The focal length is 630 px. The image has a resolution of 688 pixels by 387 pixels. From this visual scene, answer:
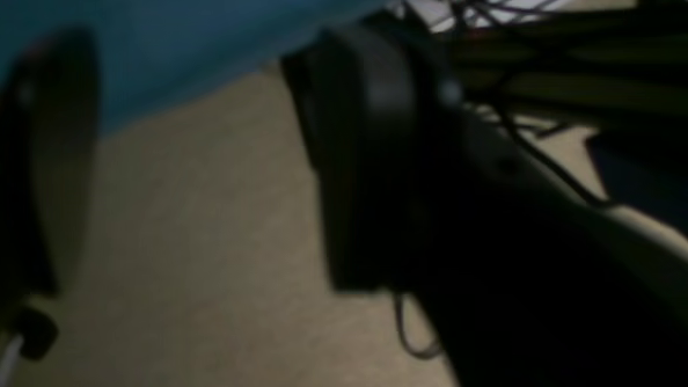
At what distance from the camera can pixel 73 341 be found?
98.1cm

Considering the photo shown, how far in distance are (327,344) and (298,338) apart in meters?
0.046

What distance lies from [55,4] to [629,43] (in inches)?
11.77

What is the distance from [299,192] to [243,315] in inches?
8.45

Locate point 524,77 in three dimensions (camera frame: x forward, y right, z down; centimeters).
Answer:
(45.3, 12.0, -8.1)

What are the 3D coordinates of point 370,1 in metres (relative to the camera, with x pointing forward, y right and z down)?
(0.205, 0.008, -0.063)

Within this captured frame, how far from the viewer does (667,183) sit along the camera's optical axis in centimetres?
36.0

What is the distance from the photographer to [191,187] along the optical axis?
0.938 m

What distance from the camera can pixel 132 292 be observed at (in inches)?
38.16

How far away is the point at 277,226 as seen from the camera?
3.179 feet

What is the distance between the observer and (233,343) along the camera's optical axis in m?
1.006

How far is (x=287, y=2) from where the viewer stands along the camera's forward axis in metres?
0.199

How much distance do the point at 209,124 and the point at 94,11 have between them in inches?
29.02

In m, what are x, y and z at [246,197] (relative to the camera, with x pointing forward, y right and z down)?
(0.953, -0.151, 0.006)

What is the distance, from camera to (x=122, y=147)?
90.9cm

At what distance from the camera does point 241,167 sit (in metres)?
0.940
